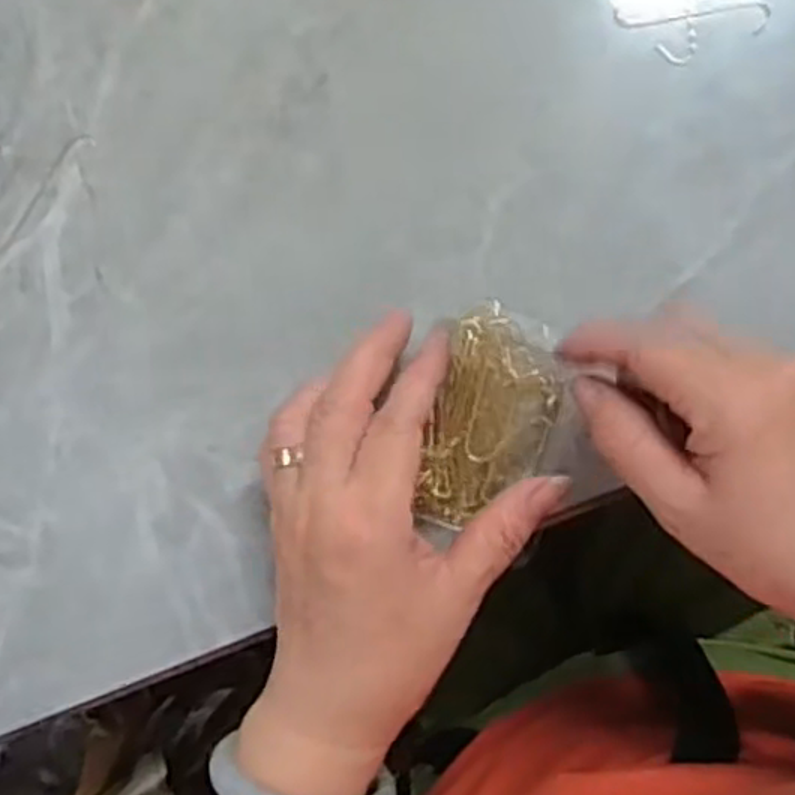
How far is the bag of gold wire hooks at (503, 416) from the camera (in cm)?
37.0
